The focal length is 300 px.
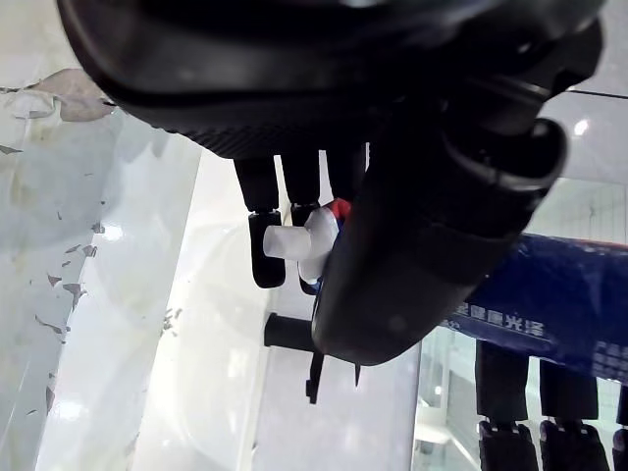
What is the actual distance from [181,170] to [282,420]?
0.544 metres

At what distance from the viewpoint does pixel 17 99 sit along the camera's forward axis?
14.2cm

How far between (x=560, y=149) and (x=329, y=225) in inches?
3.10

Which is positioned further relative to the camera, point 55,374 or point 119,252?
point 119,252

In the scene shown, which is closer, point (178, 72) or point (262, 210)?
point (178, 72)

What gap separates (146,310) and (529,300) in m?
0.194

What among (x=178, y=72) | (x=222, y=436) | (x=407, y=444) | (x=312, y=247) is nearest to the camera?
(x=178, y=72)

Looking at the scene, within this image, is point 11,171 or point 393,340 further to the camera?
point 11,171

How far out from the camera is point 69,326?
0.412ft

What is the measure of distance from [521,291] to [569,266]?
0.012 m

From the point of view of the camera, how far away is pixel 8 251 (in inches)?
5.01

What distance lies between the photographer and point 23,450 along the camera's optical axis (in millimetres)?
114

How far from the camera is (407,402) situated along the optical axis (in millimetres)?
570

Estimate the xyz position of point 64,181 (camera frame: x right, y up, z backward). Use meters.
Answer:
(-0.119, 0.031, -0.133)

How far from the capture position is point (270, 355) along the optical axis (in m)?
0.599

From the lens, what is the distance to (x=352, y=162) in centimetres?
12.4

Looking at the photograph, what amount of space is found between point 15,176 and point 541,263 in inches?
8.29

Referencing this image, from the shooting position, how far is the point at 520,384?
12.0 cm

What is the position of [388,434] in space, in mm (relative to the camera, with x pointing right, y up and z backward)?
(113, -349, -562)

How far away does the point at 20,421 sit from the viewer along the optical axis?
0.115 m

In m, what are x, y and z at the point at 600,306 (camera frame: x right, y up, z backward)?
(0.065, -0.014, -0.070)

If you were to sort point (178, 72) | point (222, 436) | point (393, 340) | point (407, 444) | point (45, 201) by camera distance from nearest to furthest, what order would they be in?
point (178, 72), point (393, 340), point (45, 201), point (222, 436), point (407, 444)

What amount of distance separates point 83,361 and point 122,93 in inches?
5.49
